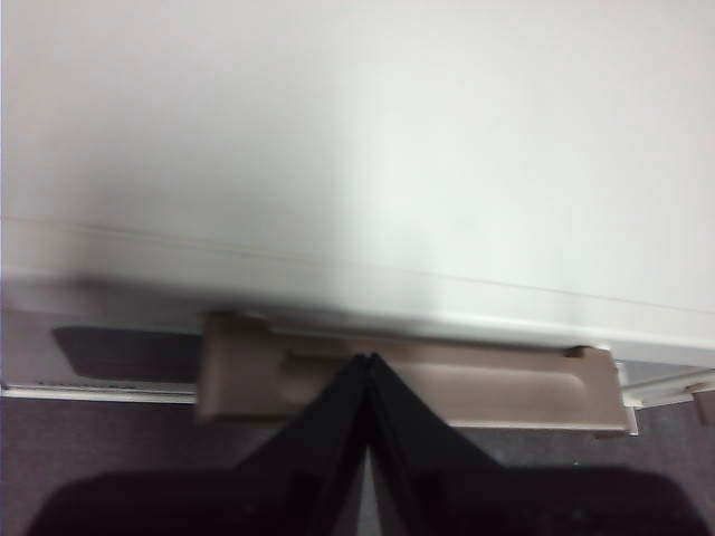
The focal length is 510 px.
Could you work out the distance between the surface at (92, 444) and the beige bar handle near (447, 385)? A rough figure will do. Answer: 23 centimetres
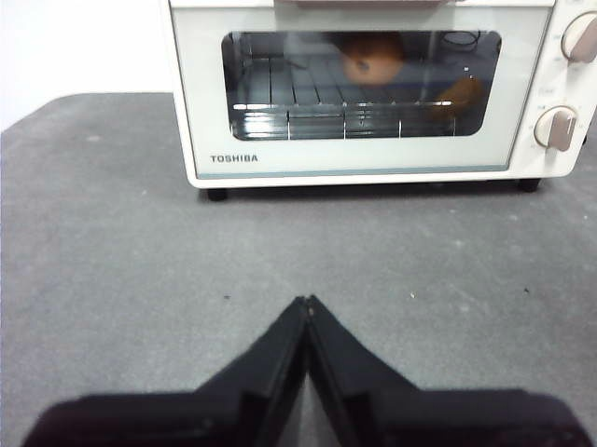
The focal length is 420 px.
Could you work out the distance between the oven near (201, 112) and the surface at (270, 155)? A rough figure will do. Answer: 7 centimetres
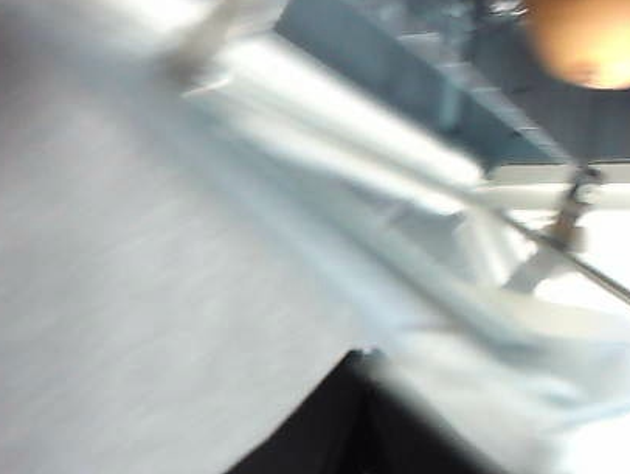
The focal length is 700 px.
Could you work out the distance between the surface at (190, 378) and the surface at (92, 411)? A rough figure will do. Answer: 4 centimetres
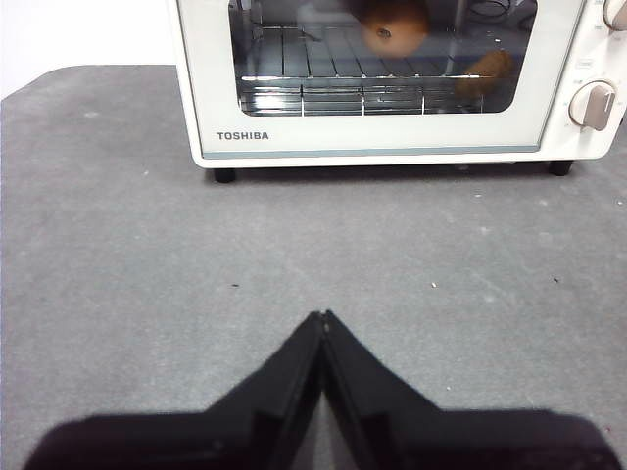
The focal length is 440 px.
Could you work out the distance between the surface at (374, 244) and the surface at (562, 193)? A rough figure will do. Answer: 19 centimetres
